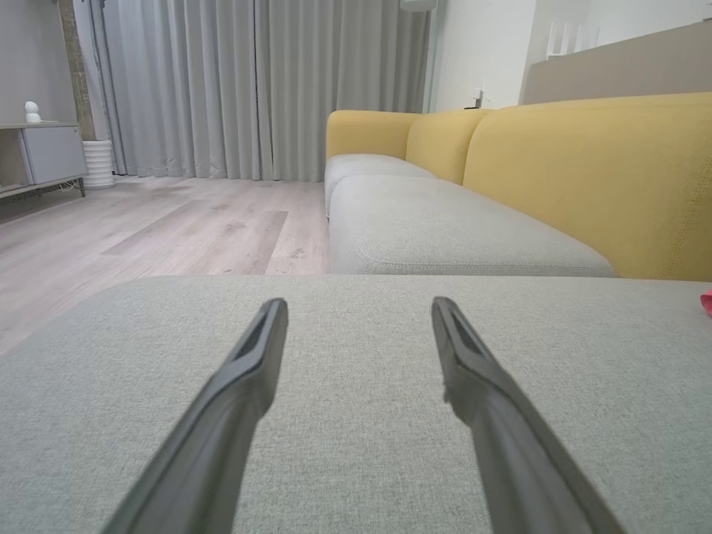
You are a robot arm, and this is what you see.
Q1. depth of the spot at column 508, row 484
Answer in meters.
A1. The camera is 0.059 meters from the spot at column 508, row 484.

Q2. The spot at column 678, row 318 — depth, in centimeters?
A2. The camera is 38.2 centimeters from the spot at column 678, row 318.

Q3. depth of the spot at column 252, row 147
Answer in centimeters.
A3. 356.6 centimeters from the camera.

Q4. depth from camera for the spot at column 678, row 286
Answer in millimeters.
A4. 503 millimeters.

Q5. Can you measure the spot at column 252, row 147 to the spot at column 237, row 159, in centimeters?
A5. Looks like 19.4 centimeters.

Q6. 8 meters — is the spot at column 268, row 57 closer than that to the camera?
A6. Yes.

